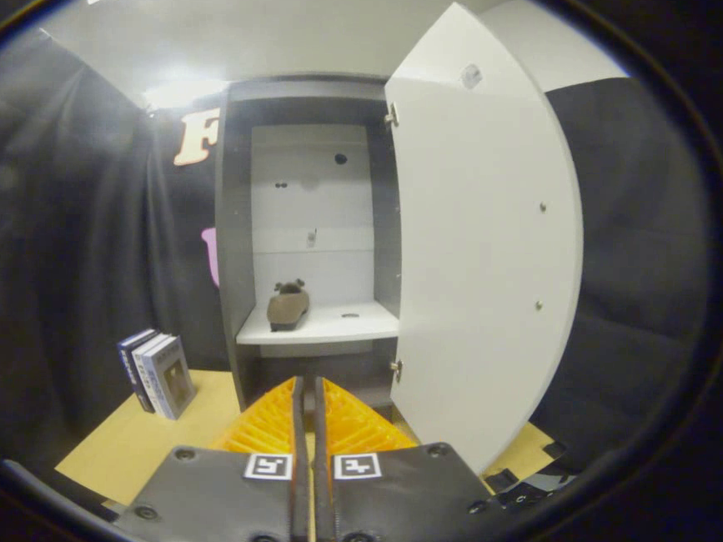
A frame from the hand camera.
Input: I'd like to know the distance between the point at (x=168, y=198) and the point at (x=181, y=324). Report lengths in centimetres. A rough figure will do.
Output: 55 cm.
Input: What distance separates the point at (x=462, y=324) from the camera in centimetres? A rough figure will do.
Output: 35 cm.
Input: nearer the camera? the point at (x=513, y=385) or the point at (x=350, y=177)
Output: The point at (x=513, y=385).
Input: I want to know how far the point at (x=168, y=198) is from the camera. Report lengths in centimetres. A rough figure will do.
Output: 77 cm.
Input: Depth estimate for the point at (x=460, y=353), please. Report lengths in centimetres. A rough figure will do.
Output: 34 cm.
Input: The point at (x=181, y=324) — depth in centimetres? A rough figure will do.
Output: 83 cm.
